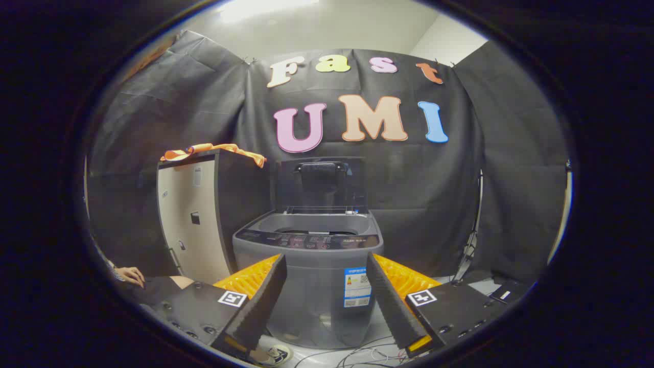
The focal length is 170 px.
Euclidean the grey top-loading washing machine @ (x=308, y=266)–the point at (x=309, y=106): 82.2 cm
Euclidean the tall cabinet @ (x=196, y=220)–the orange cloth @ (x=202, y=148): 22.5 cm
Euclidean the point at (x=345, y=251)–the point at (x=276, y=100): 95.2 cm
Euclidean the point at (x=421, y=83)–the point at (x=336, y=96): 55.0 cm
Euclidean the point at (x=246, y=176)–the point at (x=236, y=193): 7.7 cm
